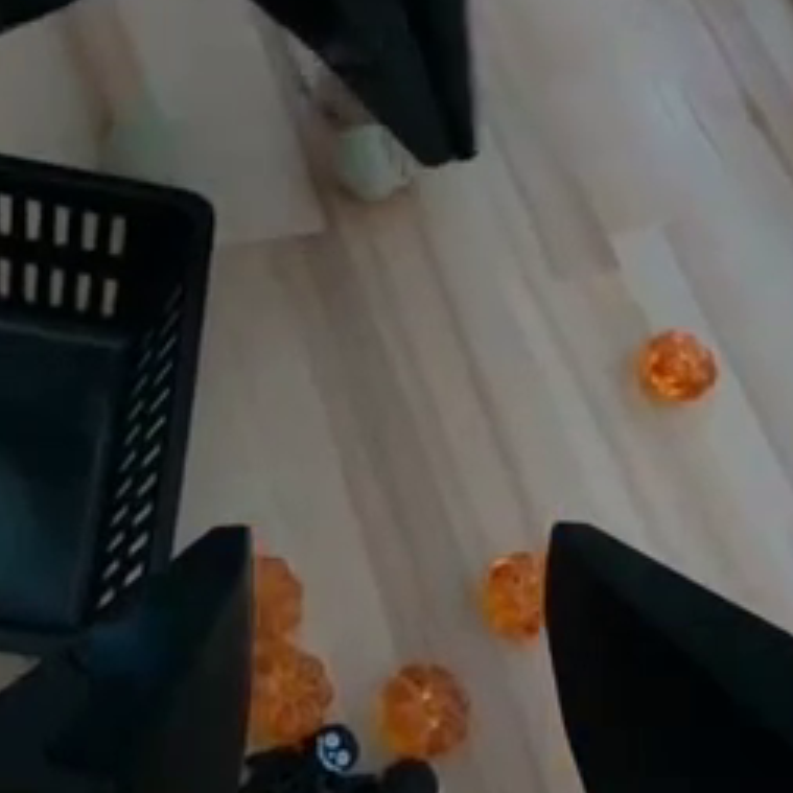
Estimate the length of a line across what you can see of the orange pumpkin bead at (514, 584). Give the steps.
Real size ≈ 2.2 cm
Edge pixels: (514, 553), (514, 637)
Apparent size = 637 - 553 = 84 px
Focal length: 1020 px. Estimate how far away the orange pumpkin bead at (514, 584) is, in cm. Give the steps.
Distance from the camera = focal length · real size / apparent size = 1020 · 2.2 / 84 = 26.7 cm
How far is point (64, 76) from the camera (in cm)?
31.8
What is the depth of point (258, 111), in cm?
33.0
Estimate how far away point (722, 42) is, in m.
0.399
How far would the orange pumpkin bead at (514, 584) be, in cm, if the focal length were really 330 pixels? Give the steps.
Distance from the camera = focal length · real size / apparent size = 330 · 2.2 / 84 = 8.6 cm
